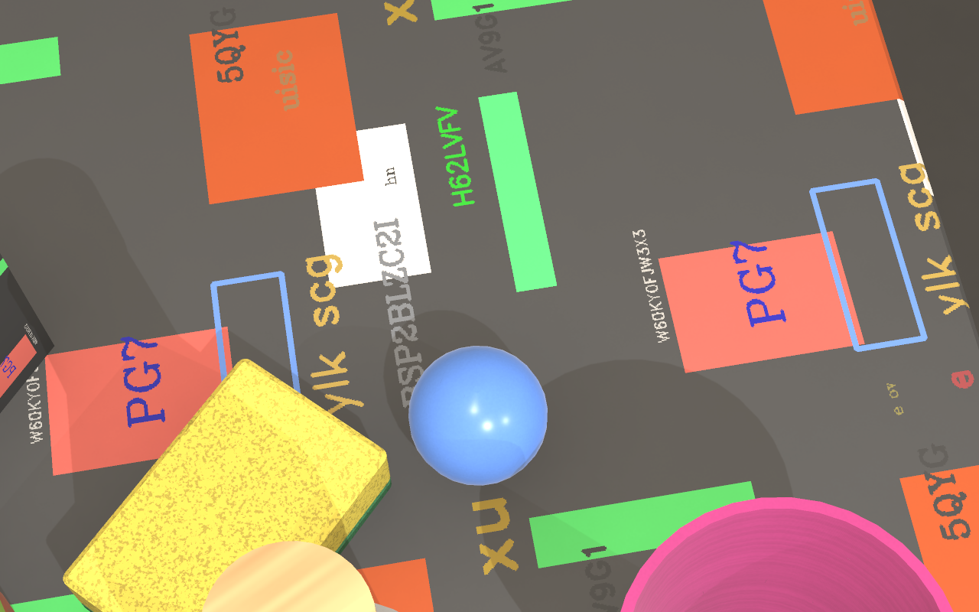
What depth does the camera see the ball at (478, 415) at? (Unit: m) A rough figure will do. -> 0.51 m
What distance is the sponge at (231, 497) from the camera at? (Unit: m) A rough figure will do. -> 0.51 m
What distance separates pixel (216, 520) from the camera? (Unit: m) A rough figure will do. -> 0.51 m
